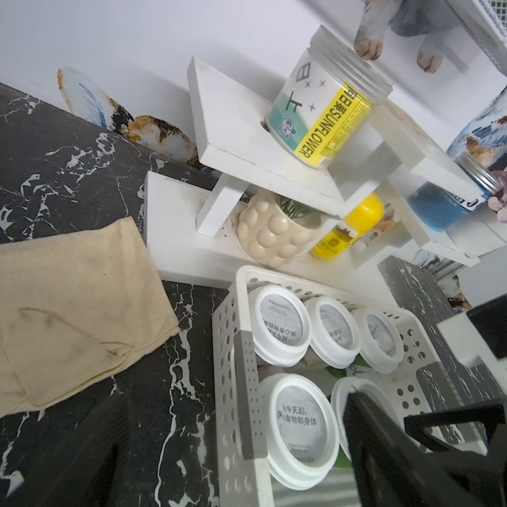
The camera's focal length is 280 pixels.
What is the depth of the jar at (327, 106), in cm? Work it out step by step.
Actual size: about 7.5 cm
Opposite edges: (290, 76), (356, 130)
Size in the image = sqrt((356 - 290)^2 + (130 - 76)^2) = 85 px
Depth = focal length * actual size / size in the image = 280 * 7.5 / 85 = 24.7 cm
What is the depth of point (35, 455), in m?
0.065
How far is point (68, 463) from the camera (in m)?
0.065
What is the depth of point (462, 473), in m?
0.171
